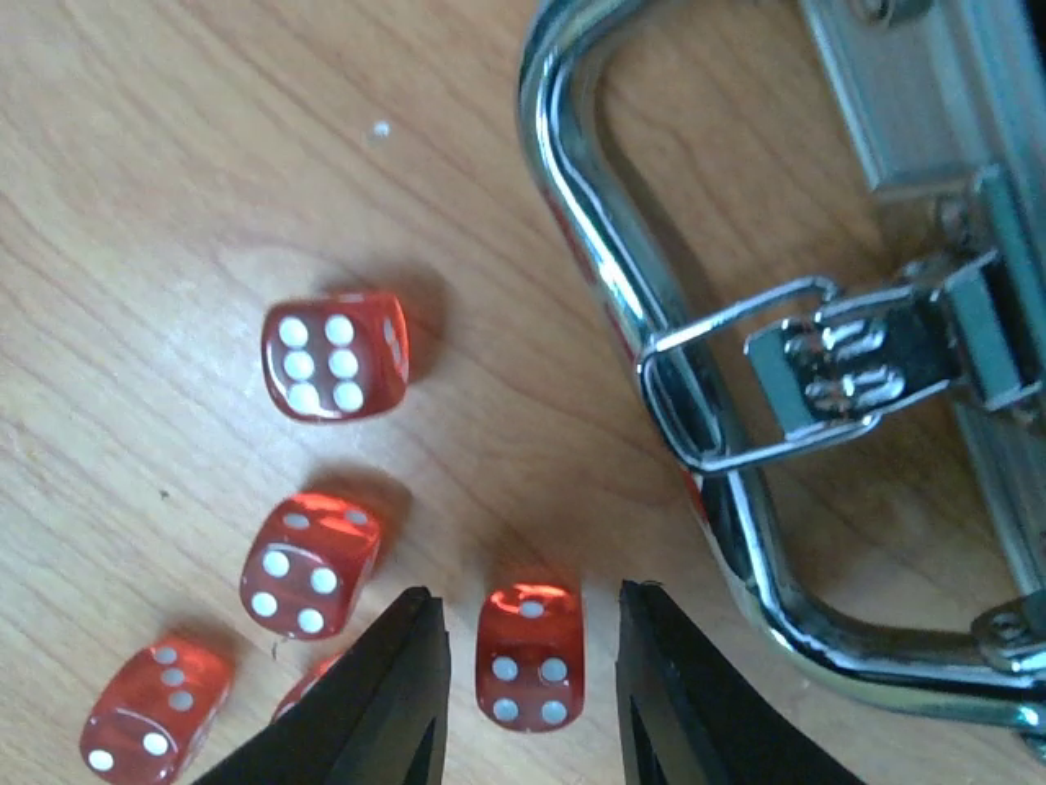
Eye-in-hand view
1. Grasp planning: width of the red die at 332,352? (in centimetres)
~1.9 cm.
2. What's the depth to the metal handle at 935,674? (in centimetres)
~8.2 cm.
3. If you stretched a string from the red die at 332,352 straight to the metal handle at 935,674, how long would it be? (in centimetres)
~8.8 cm.
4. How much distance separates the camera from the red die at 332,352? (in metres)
~0.080 m.
